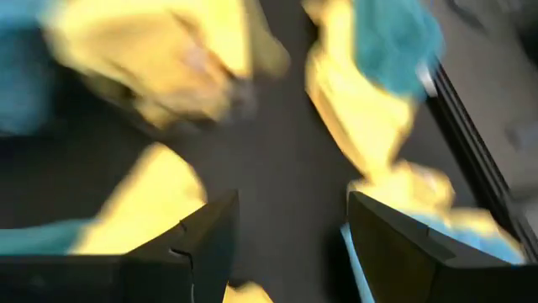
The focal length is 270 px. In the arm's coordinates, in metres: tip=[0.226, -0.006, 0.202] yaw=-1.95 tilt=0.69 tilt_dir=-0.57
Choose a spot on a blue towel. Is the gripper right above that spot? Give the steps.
Blue towel: pixel (398, 34)
Spot straight below the gripper: (248, 226)
Error right in the picture ≈ 0.211 m
Error up in the picture ≈ 0.273 m
Picture right, in the arm's axes = (cos(yaw), sin(yaw)) = (cos(-1.95), sin(-1.95)) = (-0.370, -0.929)
Picture up, in the arm's axes = (-sin(yaw), cos(yaw)) = (0.929, -0.370)
Move = error right × picture right + error up × picture up = 0.211 × (-0.370, -0.929) + 0.273 × (0.929, -0.370) = (0.176, -0.297) m
Goal = tip + move = (0.226, -0.006) + (0.176, -0.297) = (0.402, -0.303) m
Distance to move = √(0.176² + (-0.297)²) = 0.345 m
Lined up (within 0.02 m)? 0.345 ≥ 0.02, so no
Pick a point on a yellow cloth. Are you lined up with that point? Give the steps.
Yellow cloth: pixel (366, 117)
Spot straight below the gripper: (248, 226)
Error right in the picture ≈ 0.153 m
Error up in the picture ≈ 0.143 m
Picture right, in the arm's axes = (cos(yaw), sin(yaw)) = (cos(-1.95), sin(-1.95)) = (-0.370, -0.929)
Picture up, in the arm's axes = (-sin(yaw), cos(yaw)) = (0.929, -0.370)
Move = error right × picture right + error up × picture up = 0.153 × (-0.370, -0.929) + 0.143 × (0.929, -0.370) = (0.076, -0.195) m
Goal = tip + move = (0.226, -0.006) + (0.076, -0.195) = (0.302, -0.201) m
Distance to move = √(0.076² + (-0.195)²) = 0.209 m
Lined up (within 0.02 m)? 0.209 ≥ 0.02, so no
